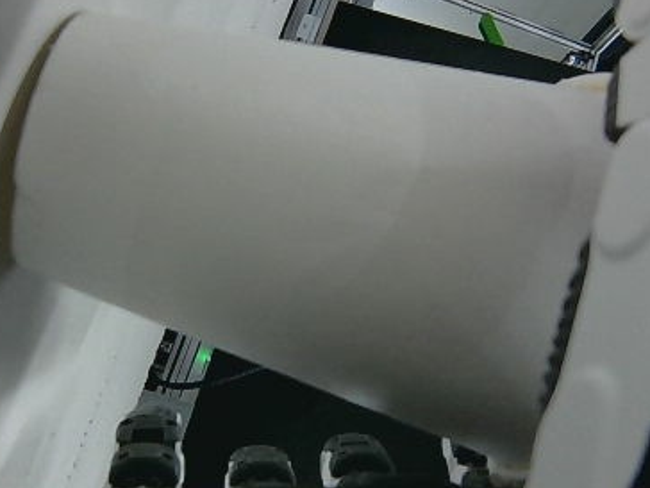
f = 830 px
The distance between the lens and pixel (100, 297) is 16.2 centimeters.
The direct distance between pixel (599, 217) and pixel (431, 252) works out to 4.3 centimeters.
In the real scene, pixel (579, 479) and pixel (40, 261) are separated by 11.5 centimeters, point to point.
